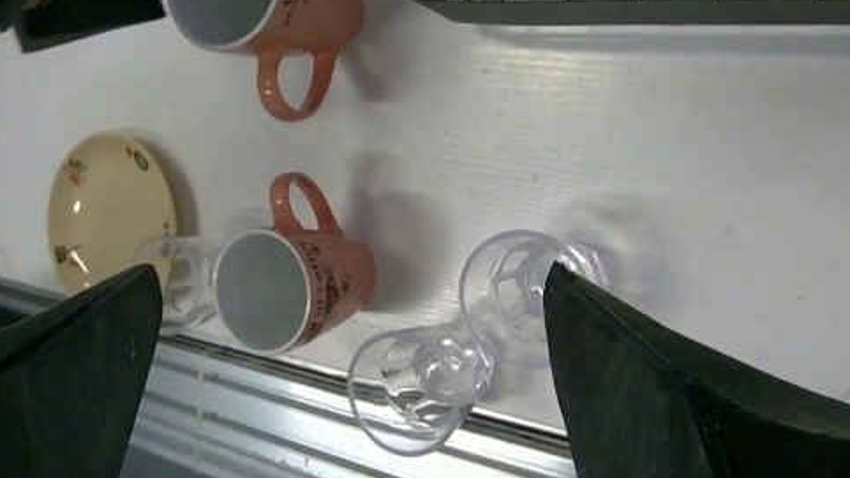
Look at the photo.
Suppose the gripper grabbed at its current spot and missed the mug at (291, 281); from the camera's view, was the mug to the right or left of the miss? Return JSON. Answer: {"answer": "left"}
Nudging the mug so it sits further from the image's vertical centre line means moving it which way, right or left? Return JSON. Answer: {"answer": "left"}
